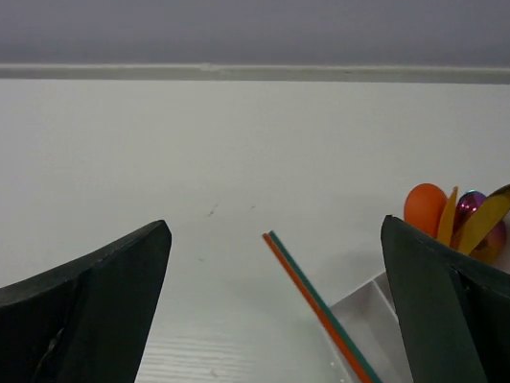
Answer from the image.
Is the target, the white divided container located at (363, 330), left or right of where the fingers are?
right
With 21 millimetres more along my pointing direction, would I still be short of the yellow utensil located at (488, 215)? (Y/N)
Y
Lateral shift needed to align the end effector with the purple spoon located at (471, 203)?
126 millimetres to the right
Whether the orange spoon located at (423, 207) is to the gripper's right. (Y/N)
Y
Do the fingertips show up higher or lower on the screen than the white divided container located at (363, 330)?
higher
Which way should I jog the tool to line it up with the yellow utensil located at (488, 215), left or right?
right
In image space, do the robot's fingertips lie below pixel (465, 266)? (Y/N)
N
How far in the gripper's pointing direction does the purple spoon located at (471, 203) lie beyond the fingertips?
around 66 millimetres
